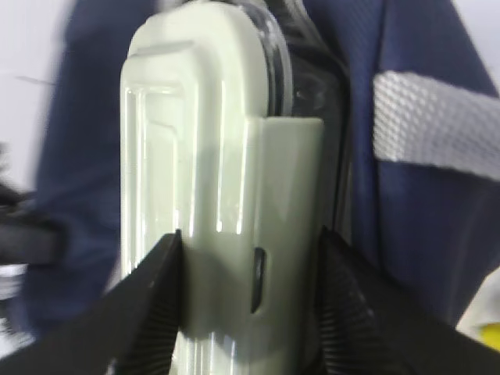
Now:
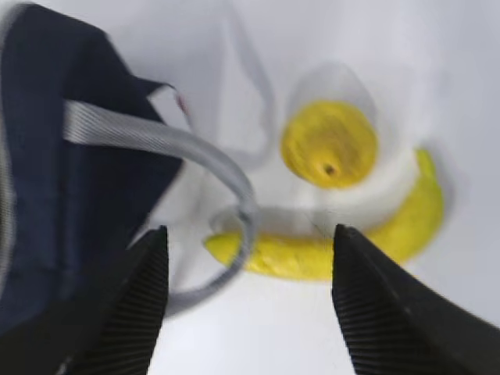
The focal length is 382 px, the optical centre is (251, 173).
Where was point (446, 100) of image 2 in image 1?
out of view
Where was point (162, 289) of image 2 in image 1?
on the gripper
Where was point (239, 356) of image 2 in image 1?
out of view
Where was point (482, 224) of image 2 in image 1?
out of view
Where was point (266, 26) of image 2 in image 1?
out of view
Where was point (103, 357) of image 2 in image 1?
on the gripper
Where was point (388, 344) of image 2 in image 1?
on the gripper
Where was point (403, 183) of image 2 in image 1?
out of view
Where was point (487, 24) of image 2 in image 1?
out of view
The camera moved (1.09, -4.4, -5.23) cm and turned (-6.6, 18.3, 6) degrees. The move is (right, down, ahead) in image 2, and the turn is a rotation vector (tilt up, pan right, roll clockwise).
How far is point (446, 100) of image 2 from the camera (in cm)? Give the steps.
Match in image 1: out of view, so can't triangulate
Depth ≈ 27.5 cm
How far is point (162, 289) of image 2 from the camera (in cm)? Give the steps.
Match in image 1: it moves with the camera, so can't triangulate
Depth ≈ 11.3 cm
